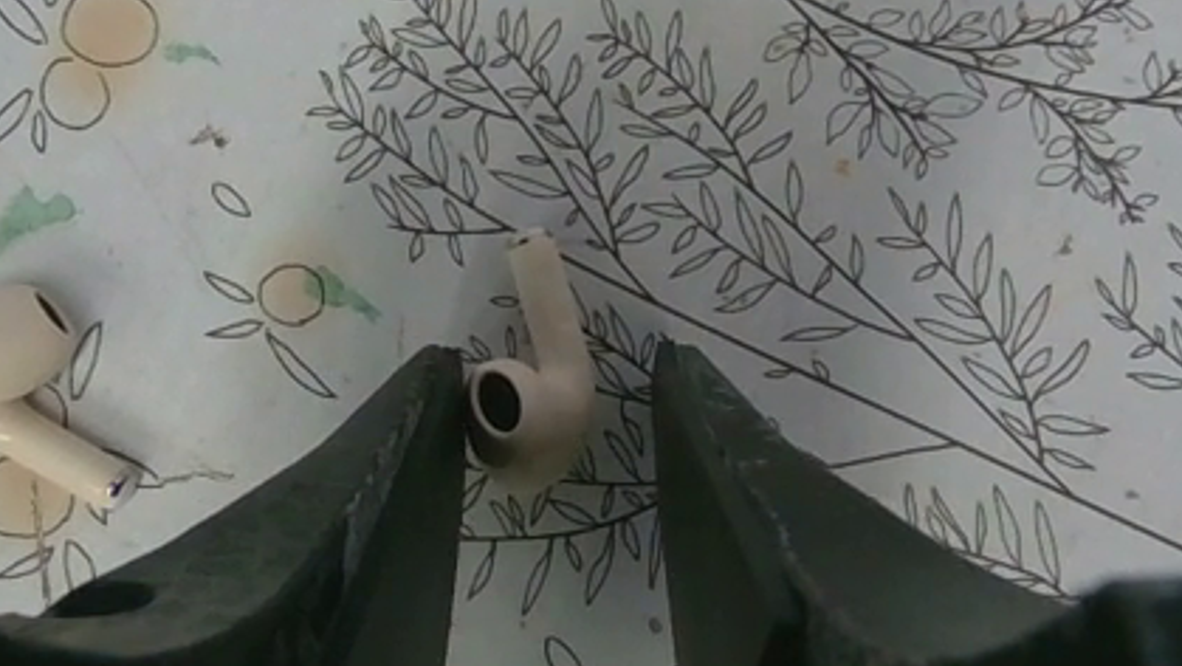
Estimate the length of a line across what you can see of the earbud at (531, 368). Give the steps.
Real span ≈ 3.2 cm
Opposite edges: (531, 232), (531, 492)
Apparent span = 492 − 232 = 260 px
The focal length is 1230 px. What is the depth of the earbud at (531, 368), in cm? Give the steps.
Distance from the camera = focal length × real span / apparent span = 1230 × 3.2 / 260 = 15.1 cm
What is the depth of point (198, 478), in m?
0.154
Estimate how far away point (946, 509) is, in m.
0.152
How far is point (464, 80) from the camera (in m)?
0.158
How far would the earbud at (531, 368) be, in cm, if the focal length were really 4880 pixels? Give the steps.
Distance from the camera = focal length × real span / apparent span = 4880 × 3.2 / 260 = 60.1 cm
